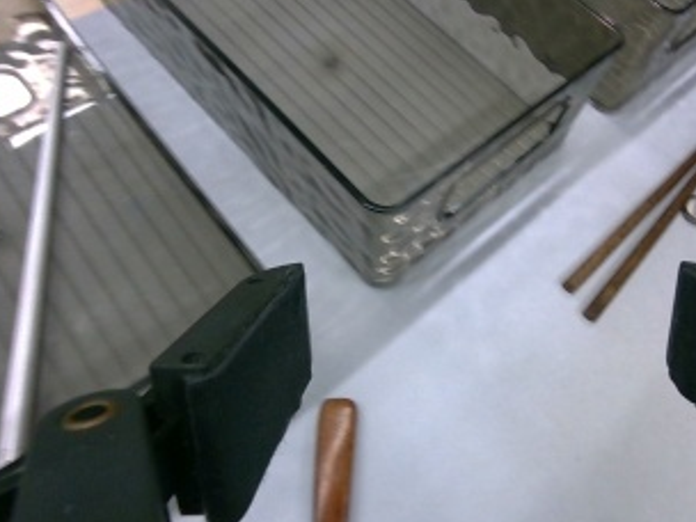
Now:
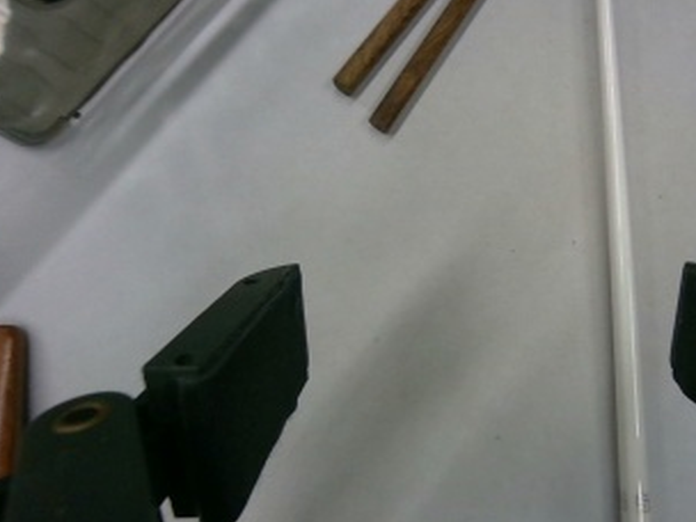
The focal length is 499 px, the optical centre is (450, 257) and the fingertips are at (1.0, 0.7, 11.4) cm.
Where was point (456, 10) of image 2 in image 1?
[639, 252]
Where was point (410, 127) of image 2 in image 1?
[606, 320]
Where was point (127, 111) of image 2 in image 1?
[432, 274]
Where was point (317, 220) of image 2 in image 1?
[544, 369]
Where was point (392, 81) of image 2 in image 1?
[599, 288]
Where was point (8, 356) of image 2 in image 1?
[344, 422]
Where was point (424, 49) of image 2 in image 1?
[620, 273]
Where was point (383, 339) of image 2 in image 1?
[582, 459]
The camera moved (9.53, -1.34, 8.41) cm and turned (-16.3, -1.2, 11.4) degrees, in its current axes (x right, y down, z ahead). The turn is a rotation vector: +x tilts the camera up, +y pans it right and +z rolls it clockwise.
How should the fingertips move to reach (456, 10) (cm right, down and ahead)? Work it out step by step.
Same point in image 1: (639, 252)
Lens distortion: small
With the camera's turn undone = (639, 252) rotated by (16.3, 1.2, -11.4) degrees = (642, 64)
Shift in x = 642 − 456 = 186 px
Pixels from centre = 642 − 450 = 192 px
Depth = (focal length × move right − pixels from centre × move ahead) ÷ shift = (499 × 9.53 − 192 × 8.41) ÷ 186 = (4755.47 − 1614.72) ÷ 186 = 3140.75 ÷ 186 = 16.9 cm
Right of the camera = (x − centre x) × depth ÷ focal length = (456 − 450) × 16.9 ÷ 499 = 0.2 cm
Down from the camera = (y − centre y) × depth ÷ focal length = (10 − 257) × 16.9 ÷ 499 = -8.4 cm
From the fingertips = (right, down, depth) − fingertips = (0.2, -8.4, 16.9) − (1.0, 0.7, 11.4) = (-0.8, -9.1, 5.5) cm
Between the fingers? no
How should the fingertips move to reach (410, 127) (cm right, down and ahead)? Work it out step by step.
Same point in image 1: (606, 320)
Lens distortion: small
With the camera's turn undone = (606, 320) rotated by (16.3, 1.2, -11.4) degrees = (615, 144)
Shift in x = 615 − 410 = 205 px
Pixels from centre = 615 − 450 = 165 px
Depth = (focal length × move right − pixels from centre × move ahead) ÷ shift = (499 × 9.53 − 165 × 8.41) ÷ 205 = (4755.47 − 1387.65) ÷ 205 = 3367.82 ÷ 205 = 16.4 cm
Right of the camera = (x − centre x) × depth ÷ focal length = (410 − 450) × 16.4 ÷ 499 = -1.3 cm
Down from the camera = (y − centre y) × depth ÷ focal length = (127 − 257) × 16.4 ÷ 499 = -4.3 cm
From the fingertips = (right, down, depth) − fingertips = (-1.3, -4.3, 16.4) − (1.0, 0.7, 11.4) = (-2.3, -5.0, 5.0) cm
Between the fingers? no
